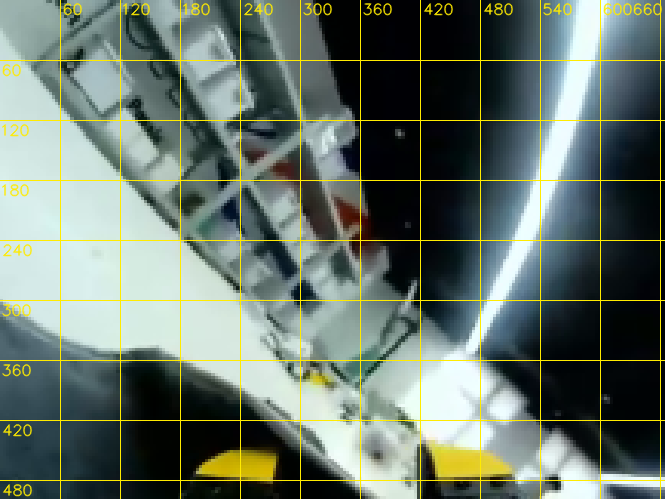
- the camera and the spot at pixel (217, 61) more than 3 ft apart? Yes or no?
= yes
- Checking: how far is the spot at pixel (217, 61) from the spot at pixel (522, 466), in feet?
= 23
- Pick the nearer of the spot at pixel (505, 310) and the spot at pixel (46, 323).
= spot at pixel (46, 323)
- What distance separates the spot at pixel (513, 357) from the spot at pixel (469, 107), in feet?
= 14
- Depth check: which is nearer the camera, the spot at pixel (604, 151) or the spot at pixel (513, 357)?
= spot at pixel (604, 151)
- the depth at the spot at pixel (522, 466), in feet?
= 16
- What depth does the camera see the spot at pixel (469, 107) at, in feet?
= 9
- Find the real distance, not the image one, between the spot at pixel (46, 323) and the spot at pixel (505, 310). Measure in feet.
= 17
